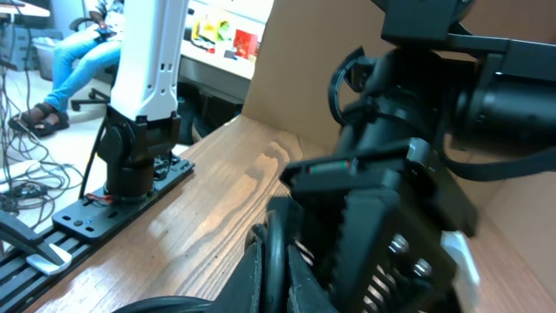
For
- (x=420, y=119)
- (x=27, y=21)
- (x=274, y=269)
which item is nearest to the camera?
(x=274, y=269)

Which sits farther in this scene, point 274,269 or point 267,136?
point 267,136

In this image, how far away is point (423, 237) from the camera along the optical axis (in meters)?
0.122

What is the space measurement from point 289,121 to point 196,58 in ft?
4.542

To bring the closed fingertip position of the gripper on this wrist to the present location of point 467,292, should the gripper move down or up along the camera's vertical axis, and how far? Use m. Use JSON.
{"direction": "down", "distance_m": 0.048}

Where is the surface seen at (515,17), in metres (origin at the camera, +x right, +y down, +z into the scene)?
(0.559, -0.321, 0.649)

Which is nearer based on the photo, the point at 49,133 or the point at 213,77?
the point at 49,133

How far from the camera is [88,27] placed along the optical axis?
2.114 metres

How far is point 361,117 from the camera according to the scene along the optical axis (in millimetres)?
178

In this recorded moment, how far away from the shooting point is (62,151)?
178.5cm

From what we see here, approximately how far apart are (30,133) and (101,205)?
1948mm

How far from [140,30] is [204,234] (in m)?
0.286

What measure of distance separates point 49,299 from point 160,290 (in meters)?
0.107

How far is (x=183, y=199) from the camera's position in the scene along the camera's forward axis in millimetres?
482

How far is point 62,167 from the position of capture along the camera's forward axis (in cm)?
165.7

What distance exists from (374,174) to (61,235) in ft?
1.238

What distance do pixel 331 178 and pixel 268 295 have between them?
83 millimetres

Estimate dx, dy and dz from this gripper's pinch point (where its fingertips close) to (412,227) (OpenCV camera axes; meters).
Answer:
(0.058, -0.005, 0.024)

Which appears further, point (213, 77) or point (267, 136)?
point (213, 77)

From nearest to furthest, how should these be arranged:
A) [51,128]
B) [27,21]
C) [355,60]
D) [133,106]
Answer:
[355,60]
[133,106]
[51,128]
[27,21]

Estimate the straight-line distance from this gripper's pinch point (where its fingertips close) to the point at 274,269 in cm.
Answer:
1.5

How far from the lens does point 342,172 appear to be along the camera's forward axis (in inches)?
5.71

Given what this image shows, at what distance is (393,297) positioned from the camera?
12.8 centimetres

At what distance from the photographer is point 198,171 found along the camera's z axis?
569 mm

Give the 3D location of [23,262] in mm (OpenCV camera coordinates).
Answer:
(-266, 112, 295)

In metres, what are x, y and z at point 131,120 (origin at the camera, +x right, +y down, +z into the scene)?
(-0.169, -0.042, 0.331)

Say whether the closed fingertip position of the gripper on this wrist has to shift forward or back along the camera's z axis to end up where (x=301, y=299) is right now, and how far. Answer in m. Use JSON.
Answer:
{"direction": "back", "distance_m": 0.035}
